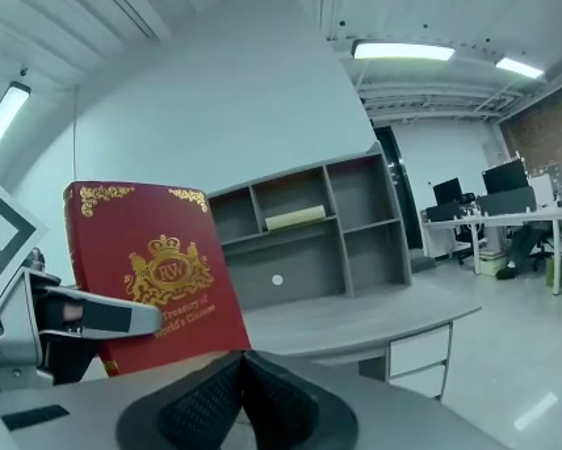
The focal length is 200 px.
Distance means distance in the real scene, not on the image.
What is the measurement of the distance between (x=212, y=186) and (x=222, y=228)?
0.217 m

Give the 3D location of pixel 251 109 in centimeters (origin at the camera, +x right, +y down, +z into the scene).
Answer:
(-13.7, -59.8, 95.8)

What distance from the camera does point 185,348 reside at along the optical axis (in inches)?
6.29

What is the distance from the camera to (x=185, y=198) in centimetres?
23.5

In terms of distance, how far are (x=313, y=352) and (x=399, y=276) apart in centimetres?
57.3

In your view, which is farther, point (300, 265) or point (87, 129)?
point (87, 129)

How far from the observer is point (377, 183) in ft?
2.865

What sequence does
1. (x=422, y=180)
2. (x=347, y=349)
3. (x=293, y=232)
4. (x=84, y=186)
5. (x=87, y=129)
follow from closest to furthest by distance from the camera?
(x=84, y=186) → (x=347, y=349) → (x=293, y=232) → (x=87, y=129) → (x=422, y=180)

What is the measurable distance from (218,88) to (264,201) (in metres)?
0.711

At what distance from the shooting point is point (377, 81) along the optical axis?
2.443m

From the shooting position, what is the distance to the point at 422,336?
0.447m

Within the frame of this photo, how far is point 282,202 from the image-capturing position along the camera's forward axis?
0.914 metres

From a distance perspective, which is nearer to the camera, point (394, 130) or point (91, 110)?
point (91, 110)

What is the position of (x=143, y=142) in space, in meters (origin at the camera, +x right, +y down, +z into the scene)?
(-0.793, -0.521, 0.985)

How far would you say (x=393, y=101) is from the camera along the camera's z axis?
298.8cm

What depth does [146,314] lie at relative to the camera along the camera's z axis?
0.129 m

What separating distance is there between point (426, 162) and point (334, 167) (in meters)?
3.918

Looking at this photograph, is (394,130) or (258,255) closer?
(258,255)

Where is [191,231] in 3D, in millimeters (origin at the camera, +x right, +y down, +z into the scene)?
(-109, 6, 226)

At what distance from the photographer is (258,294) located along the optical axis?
904 mm

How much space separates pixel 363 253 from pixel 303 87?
87.9 centimetres

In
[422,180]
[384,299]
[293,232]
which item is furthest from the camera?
[422,180]

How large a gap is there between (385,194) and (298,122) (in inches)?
20.52
